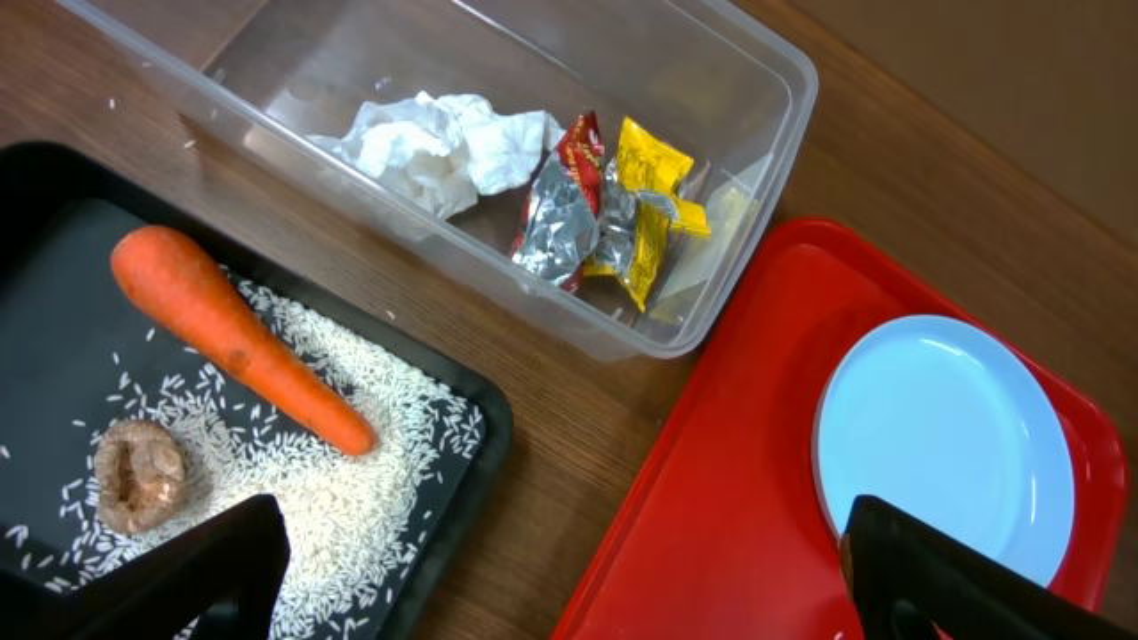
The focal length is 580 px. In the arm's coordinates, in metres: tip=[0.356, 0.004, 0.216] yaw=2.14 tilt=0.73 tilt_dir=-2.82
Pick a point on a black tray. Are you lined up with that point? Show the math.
Black tray: at (73, 205)
Going straight down, the gripper lands at: (476, 484)
Offset right in the picture ≈ -0.213 m
Offset up in the picture ≈ 0.137 m
Picture right, in the arm's axes = (cos(yaw), sin(yaw)) = (cos(2.14), sin(2.14)) = (-0.539, 0.842)
Picture up, in the arm's axes = (-sin(yaw), cos(yaw)) = (-0.842, -0.539)
Move = offset right × picture right + offset up × picture up = -0.213 × (-0.539, 0.842) + 0.137 × (-0.842, -0.539) = (-0.001, -0.253) m
Target = tip + move = (0.356, 0.004) + (-0.001, -0.253) = (0.355, -0.249) m
Distance to move = √((-0.001)² + (-0.253)²) = 0.253 m
Lined up (within 0.02 m)? 0.253 ≥ 0.02, so no
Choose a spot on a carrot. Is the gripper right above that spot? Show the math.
Carrot: at (175, 285)
Going straight down, the gripper lands at: (476, 484)
Offset right in the picture ≈ -0.145 m
Offset up in the picture ≈ 0.088 m
Picture right, in the arm's axes = (cos(yaw), sin(yaw)) = (cos(2.14), sin(2.14)) = (-0.539, 0.842)
Picture up, in the arm's axes = (-sin(yaw), cos(yaw)) = (-0.842, -0.539)
Move = offset right × picture right + offset up × picture up = -0.145 × (-0.539, 0.842) + 0.088 × (-0.842, -0.539) = (0.004, -0.170) m
Target = tip + move = (0.356, 0.004) + (0.004, -0.170) = (0.360, -0.166) m
Distance to move = √(0.004² + (-0.170)²) = 0.170 m
Lined up (within 0.02 m)? 0.170 ≥ 0.02, so no
